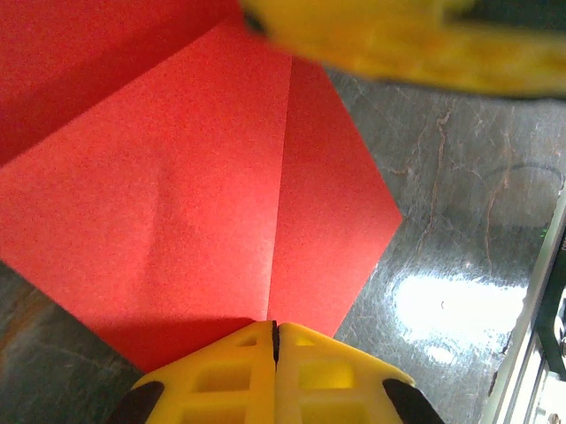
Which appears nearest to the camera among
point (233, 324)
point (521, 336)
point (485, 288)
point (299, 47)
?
point (299, 47)

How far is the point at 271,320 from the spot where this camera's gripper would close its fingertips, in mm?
7

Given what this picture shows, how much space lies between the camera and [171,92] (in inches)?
2.99

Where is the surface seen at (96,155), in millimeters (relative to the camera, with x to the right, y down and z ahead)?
(-35, -11, 66)

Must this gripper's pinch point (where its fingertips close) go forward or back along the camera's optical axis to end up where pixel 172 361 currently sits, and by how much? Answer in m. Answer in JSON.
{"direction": "back", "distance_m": 0.017}

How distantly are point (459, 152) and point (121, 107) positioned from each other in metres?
0.156

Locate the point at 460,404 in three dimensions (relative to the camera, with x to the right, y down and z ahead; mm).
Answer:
(89, 93, 168)

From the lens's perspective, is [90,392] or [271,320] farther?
[271,320]

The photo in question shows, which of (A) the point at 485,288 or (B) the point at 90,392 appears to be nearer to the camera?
(B) the point at 90,392

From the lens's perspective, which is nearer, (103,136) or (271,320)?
(103,136)

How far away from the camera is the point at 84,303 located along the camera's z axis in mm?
65

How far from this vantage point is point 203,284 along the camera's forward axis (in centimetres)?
8.1

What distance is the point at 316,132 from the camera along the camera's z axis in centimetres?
10.6

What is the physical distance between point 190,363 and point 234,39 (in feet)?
0.251

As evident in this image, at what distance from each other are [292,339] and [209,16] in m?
0.079

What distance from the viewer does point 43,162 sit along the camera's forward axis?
61 mm

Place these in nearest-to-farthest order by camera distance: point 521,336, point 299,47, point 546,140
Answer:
point 299,47 < point 521,336 < point 546,140

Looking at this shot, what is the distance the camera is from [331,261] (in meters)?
0.109

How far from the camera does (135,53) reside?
0.235 feet

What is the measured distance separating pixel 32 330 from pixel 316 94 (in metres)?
0.091

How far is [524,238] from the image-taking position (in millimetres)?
227

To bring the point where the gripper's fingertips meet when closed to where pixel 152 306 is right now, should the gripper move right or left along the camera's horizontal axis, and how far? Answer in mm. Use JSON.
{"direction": "left", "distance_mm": 28}

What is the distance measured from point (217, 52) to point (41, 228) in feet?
0.179

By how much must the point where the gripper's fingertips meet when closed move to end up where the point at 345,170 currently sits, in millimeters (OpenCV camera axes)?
(21, -48, 20)

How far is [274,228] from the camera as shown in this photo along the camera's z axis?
3.72 inches

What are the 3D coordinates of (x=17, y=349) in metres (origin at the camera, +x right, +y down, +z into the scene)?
(-0.046, 0.024, 0.061)
